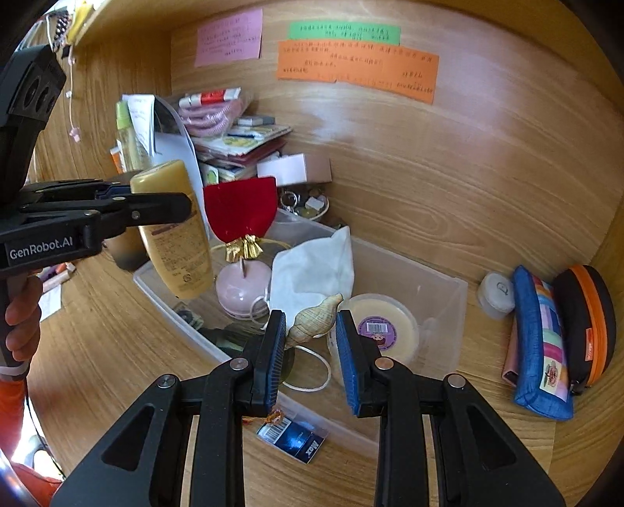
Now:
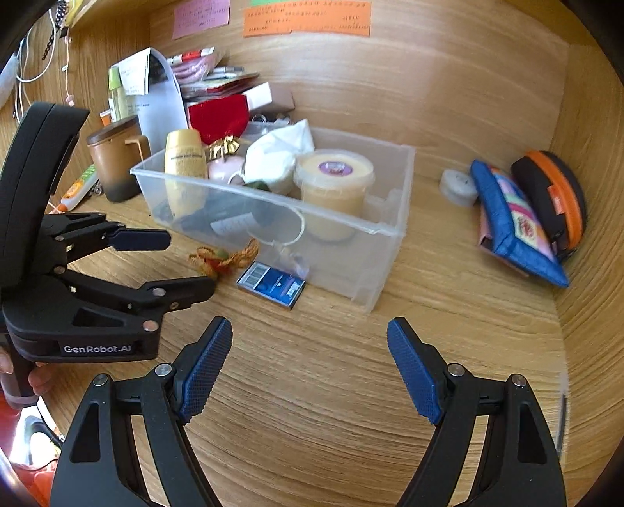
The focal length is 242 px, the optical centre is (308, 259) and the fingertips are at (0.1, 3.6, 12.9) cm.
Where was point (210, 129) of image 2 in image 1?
[228, 223]
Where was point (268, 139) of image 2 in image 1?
[299, 258]
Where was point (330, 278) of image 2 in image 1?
[349, 437]
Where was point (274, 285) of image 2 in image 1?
[294, 442]
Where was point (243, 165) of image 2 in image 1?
[268, 287]
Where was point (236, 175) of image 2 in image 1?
[260, 300]
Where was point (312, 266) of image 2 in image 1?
[334, 428]
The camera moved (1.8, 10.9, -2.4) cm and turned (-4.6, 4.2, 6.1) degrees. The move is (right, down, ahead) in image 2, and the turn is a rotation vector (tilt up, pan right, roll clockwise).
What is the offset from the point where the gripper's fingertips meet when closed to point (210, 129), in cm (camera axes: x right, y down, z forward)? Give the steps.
In image 1: (228, 223)
Lens distortion: too large to triangulate
Depth ≈ 24.7 cm
Right of the camera ≈ -11.9 cm
Down from the camera ≈ -15.9 cm
From the fingertips = (right, down, depth) - fingertips = (-11.9, -15.9, 24.7) - (0.1, 3.6, 12.9) = (-12.0, -19.5, 11.8) cm
Would closing now pinch that exact spot? no
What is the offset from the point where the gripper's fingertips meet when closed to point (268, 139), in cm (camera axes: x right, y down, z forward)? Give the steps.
In image 1: (299, 258)
Lens distortion: too large to triangulate
Depth ≈ 22.6 cm
Right of the camera ≈ -4.1 cm
Down from the camera ≈ -12.4 cm
From the fingertips = (right, down, depth) - fingertips = (-4.1, -12.4, 22.6) - (0.1, 3.6, 12.9) = (-4.2, -16.0, 9.7) cm
Would closing now pinch that exact spot? no
